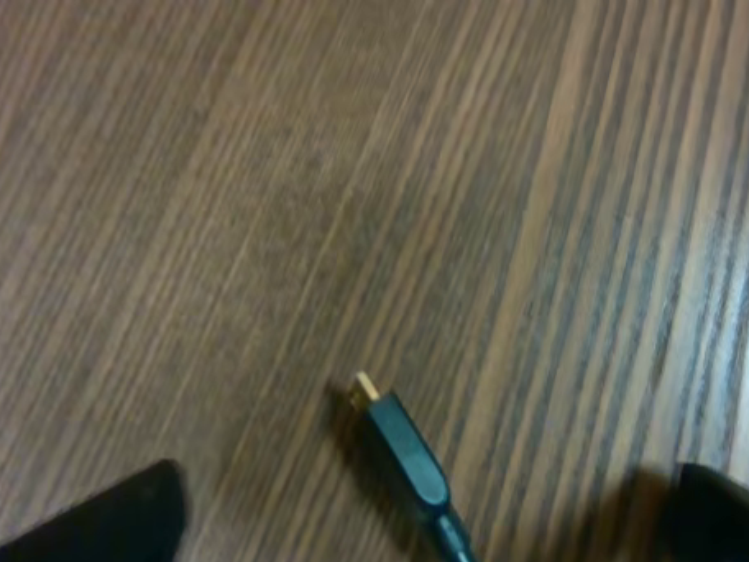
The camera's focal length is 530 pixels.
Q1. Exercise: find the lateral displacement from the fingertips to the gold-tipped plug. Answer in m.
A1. left 0.014 m

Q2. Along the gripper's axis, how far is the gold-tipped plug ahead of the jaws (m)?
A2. around 0.016 m

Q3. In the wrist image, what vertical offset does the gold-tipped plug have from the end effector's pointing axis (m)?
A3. up 0.010 m

